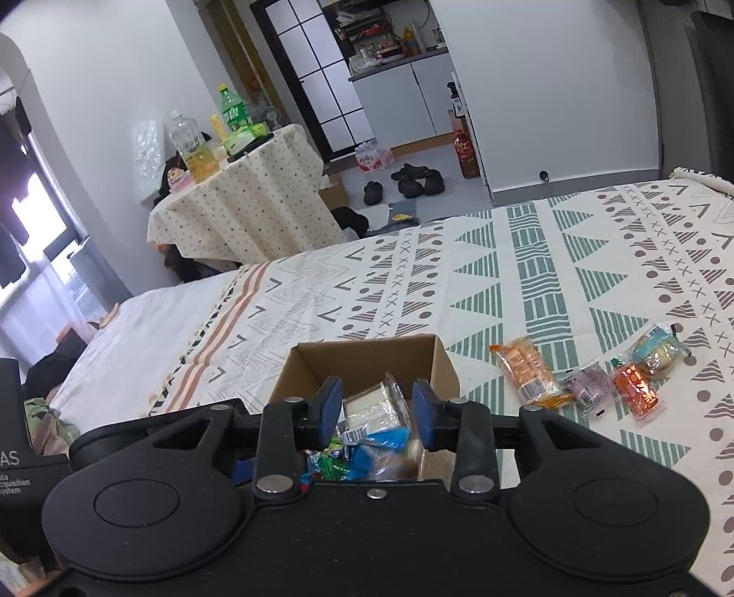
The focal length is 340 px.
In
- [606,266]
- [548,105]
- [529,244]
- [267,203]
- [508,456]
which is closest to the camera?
[508,456]

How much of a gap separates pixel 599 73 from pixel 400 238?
1267mm

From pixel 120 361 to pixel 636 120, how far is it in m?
2.113

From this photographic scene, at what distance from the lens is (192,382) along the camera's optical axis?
0.539 m

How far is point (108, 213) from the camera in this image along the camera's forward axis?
1217 mm

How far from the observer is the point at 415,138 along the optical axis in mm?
2479

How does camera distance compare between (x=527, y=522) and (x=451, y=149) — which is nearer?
(x=527, y=522)

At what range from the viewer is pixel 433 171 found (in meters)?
1.802

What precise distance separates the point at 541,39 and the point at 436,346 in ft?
4.740

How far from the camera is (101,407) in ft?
1.952

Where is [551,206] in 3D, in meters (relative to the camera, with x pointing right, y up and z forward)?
(0.306, 0.166, 0.527)

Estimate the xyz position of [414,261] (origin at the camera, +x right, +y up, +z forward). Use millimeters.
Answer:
(63, 68, 573)

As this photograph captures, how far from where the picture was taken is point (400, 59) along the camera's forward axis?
2.130 metres

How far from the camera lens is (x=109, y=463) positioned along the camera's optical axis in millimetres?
48

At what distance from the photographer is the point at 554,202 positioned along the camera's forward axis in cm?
53.1

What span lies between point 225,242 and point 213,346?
0.415 metres

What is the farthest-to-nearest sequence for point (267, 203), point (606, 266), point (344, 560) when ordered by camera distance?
point (267, 203) → point (606, 266) → point (344, 560)

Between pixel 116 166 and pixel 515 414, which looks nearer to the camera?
pixel 515 414

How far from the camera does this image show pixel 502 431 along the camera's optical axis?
85 millimetres

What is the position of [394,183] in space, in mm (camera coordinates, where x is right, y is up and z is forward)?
(115, 759, 2119)

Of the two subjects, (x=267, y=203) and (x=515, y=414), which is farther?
(x=267, y=203)

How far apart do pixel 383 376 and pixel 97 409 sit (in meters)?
0.756

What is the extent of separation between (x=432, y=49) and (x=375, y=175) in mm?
1252
